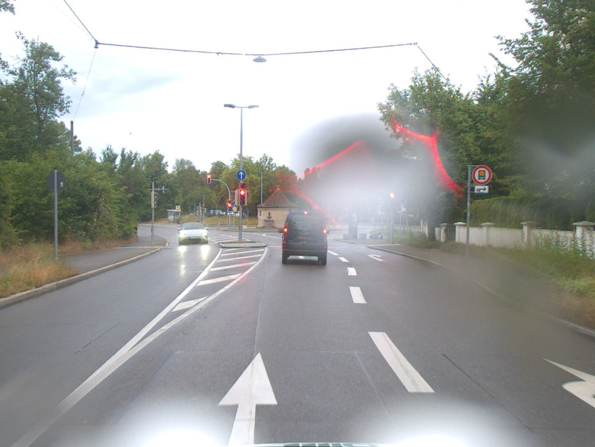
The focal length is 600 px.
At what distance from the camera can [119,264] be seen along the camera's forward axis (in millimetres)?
21194

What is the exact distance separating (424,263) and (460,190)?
14.7 m

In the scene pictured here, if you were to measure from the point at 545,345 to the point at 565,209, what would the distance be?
13935 millimetres

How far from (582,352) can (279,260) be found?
1609cm

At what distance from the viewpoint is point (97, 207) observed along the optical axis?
3203cm

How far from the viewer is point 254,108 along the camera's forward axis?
37.6 m

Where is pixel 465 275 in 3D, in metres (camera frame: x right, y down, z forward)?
(4.90, 1.43, 17.46)

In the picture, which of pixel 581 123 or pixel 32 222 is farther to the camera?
pixel 32 222

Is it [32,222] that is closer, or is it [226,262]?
[226,262]

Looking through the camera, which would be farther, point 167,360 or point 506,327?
point 506,327

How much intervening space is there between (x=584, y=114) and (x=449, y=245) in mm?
11978

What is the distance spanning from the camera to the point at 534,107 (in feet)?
64.8

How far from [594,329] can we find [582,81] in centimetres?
1175

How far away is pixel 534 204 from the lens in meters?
22.7

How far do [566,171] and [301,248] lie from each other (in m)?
9.01

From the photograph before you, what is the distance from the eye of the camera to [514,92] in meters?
21.7

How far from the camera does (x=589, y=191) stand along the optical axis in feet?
62.6

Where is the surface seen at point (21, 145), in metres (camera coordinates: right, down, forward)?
(-20.86, -5.61, 45.47)

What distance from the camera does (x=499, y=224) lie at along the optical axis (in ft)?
83.1

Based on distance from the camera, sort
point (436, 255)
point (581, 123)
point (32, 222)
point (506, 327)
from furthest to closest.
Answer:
point (32, 222)
point (436, 255)
point (581, 123)
point (506, 327)

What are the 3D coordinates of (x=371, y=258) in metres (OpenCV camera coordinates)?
(3.13, 1.40, 25.37)

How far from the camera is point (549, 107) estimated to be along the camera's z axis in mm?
21805

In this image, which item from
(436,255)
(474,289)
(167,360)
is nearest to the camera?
(167,360)
